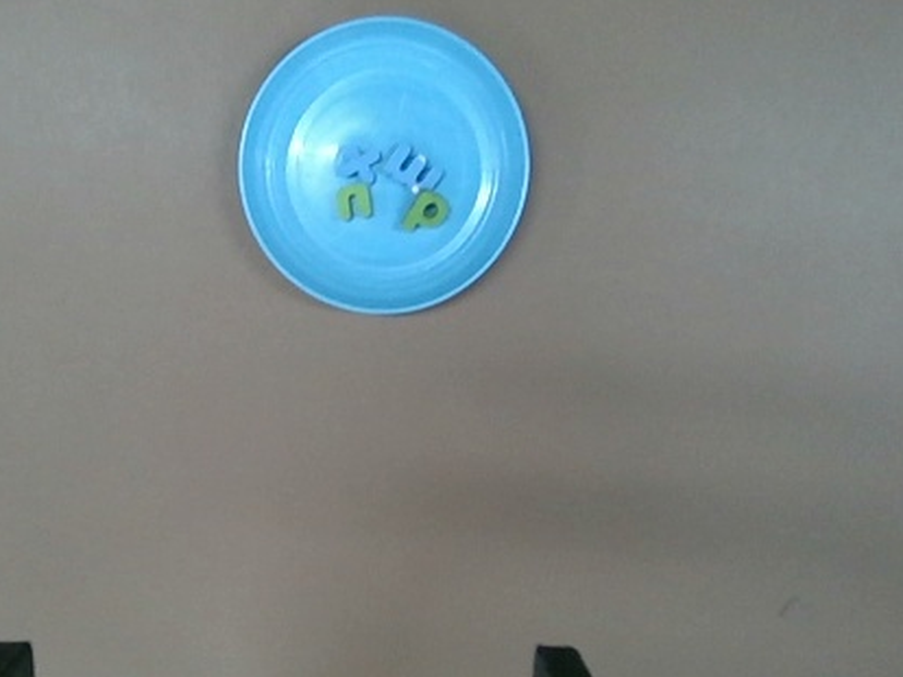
From the image, the width of the blue plate is estimated at 7.8 in.
The estimated depth of the blue plate from the camera is 23.4 in.
